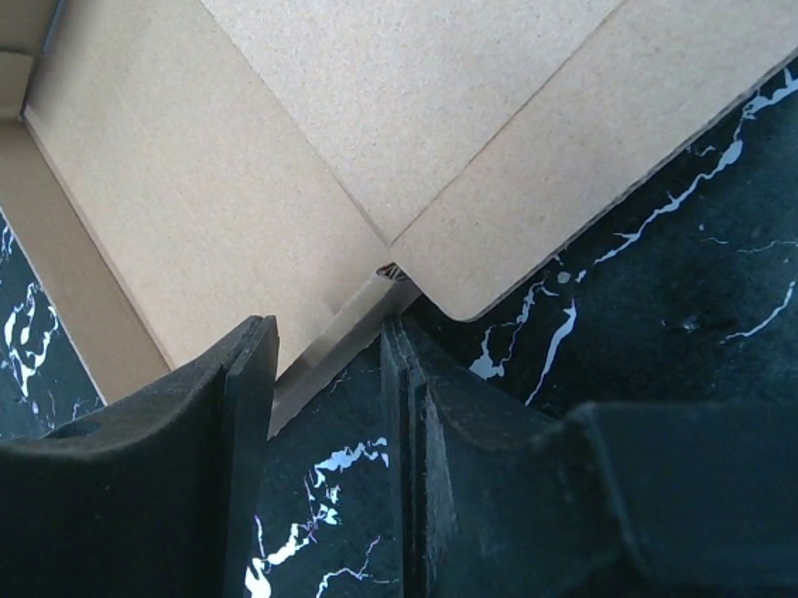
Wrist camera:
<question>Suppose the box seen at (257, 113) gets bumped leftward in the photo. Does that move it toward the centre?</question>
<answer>no</answer>
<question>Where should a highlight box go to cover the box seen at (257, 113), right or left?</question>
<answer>left</answer>
